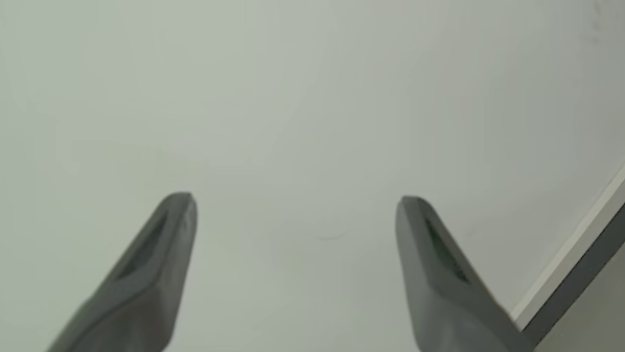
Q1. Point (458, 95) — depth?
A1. From the lens, point (458, 95) is about 58.7 cm away.

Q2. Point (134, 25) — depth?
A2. From the lens, point (134, 25) is about 54.2 cm away.

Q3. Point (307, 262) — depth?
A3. From the lens, point (307, 262) is about 71.0 cm away.

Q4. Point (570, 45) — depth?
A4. From the lens, point (570, 45) is about 55.9 cm away.

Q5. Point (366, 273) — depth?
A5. From the lens, point (366, 273) is about 72.1 cm away.

